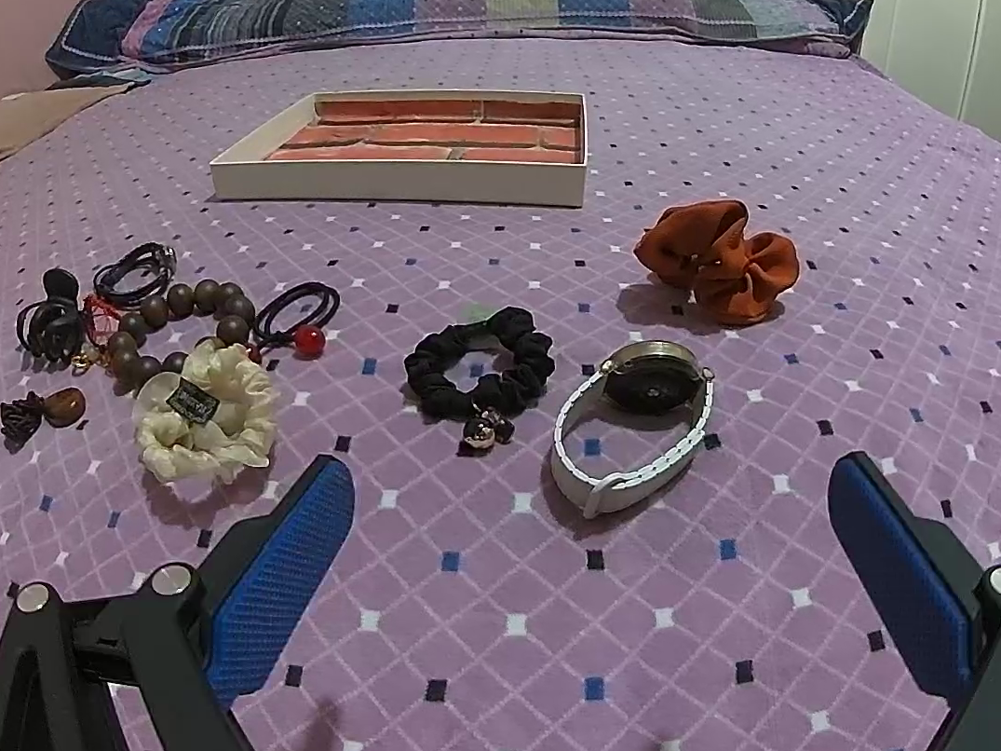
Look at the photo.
In pixel coordinates with the origin at the top-left and y increasing downward, which has the larger y value: the orange scrunchie @ (722, 261) or the white-strapped watch @ (638, 429)?
The white-strapped watch
Viewed upside down, would the white-strapped watch @ (638, 429) look lower in the photo than the orange scrunchie @ (722, 261)?
No
